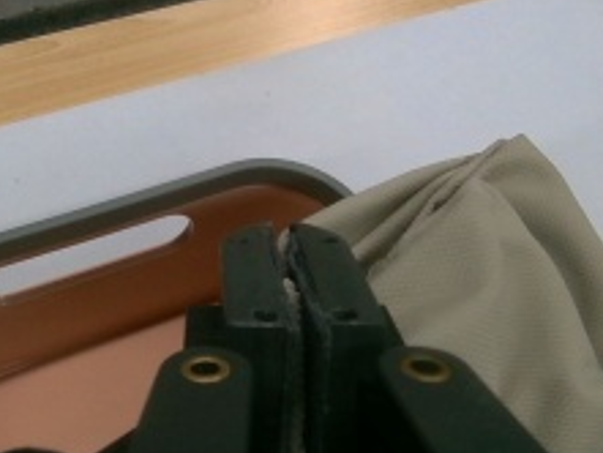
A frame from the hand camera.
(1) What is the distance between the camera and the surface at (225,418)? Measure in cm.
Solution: about 6.2 centimeters
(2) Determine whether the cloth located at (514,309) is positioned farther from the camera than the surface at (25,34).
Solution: no
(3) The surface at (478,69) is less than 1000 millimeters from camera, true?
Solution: yes
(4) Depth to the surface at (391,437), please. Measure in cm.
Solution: about 6.8 centimeters
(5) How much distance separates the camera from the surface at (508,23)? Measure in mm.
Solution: about 457 millimeters
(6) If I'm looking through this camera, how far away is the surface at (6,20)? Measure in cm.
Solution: about 125.1 centimeters
